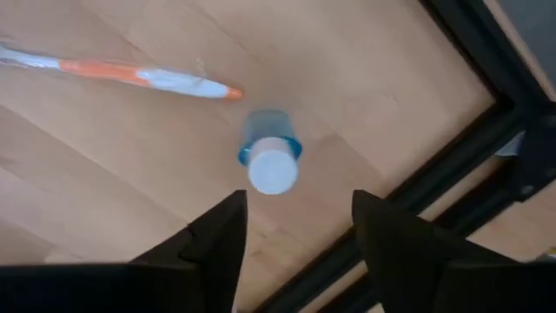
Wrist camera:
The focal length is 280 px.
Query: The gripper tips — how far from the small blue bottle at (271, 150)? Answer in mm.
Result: Estimated at 31 mm.
